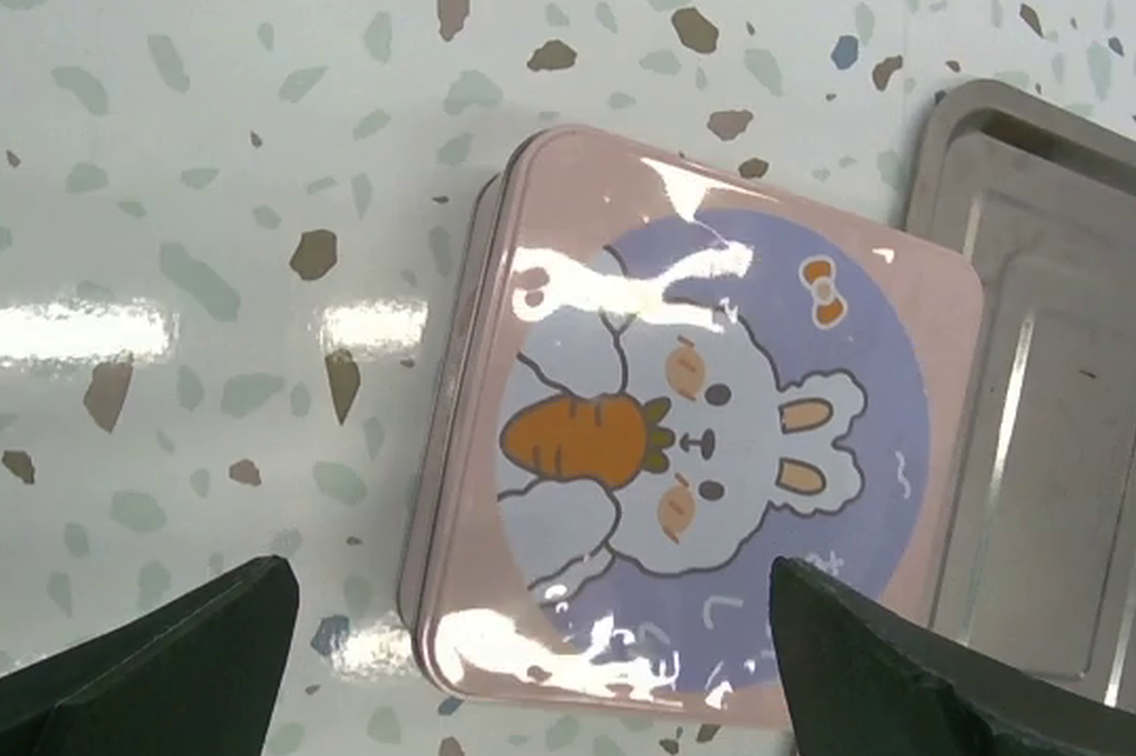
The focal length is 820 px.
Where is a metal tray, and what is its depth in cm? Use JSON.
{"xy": [1088, 567], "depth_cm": 41.2}
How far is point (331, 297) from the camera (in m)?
0.288
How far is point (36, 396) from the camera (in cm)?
26.1
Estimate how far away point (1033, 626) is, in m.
0.403
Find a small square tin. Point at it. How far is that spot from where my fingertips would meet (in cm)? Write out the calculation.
Where the fingertips would meet: pixel (528, 574), depth ≈ 14.8 cm
Small square tin: pixel (702, 380), depth ≈ 27.0 cm
Forward = object depth - fingertip depth = 27.0 - 14.8 = 12.2 cm
Right of the fingertips ≈ 5.0 cm
Down from the fingertips ≈ -4.4 cm
Total distance = √(forward² + right² + down²) = √(12.2² + 5.0² + (-4.4)²) = 13.9 cm
